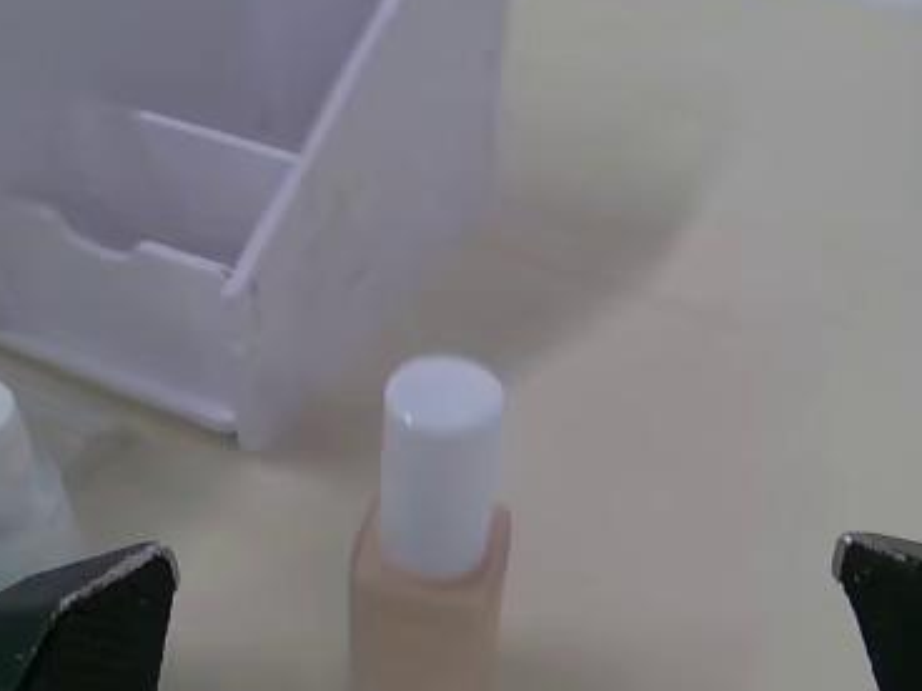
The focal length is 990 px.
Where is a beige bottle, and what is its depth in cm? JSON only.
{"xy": [434, 539], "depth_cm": 20.4}
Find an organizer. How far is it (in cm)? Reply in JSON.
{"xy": [156, 138], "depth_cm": 33.3}
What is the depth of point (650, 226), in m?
0.439
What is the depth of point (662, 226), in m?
0.439
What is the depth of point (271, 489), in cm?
31.9
